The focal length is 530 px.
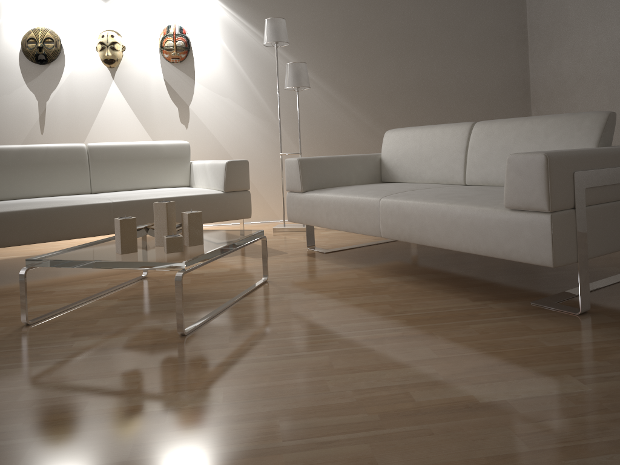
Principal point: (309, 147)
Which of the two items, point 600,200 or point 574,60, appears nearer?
point 600,200

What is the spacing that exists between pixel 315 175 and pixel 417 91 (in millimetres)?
2091

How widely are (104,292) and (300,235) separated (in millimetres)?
1676

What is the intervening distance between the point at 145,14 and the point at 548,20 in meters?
3.54

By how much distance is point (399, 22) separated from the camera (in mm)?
4875

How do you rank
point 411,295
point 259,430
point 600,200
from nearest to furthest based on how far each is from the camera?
1. point 259,430
2. point 600,200
3. point 411,295

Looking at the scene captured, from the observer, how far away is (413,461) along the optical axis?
3.43 feet

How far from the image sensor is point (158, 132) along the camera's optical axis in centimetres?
457

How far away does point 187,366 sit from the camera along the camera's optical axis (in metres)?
1.57

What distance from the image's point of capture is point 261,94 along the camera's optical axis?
185 inches

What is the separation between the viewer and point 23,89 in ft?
14.5

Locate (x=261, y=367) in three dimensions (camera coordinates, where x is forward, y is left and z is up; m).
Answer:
(1.53, 0.14, -0.64)

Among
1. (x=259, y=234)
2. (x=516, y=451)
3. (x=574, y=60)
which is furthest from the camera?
(x=574, y=60)

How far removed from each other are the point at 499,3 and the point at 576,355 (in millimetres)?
4137

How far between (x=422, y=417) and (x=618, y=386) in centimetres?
52

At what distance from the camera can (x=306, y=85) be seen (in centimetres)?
409

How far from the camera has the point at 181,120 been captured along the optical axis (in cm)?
459

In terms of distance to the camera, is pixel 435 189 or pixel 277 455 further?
pixel 435 189

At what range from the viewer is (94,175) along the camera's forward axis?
141 inches

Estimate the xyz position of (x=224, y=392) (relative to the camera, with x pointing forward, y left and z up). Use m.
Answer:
(1.39, 0.22, -0.64)

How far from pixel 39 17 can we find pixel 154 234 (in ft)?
9.65

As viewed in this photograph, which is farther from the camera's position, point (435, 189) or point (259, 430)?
point (435, 189)

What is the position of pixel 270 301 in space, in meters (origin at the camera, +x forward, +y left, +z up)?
(2.21, 0.16, -0.64)
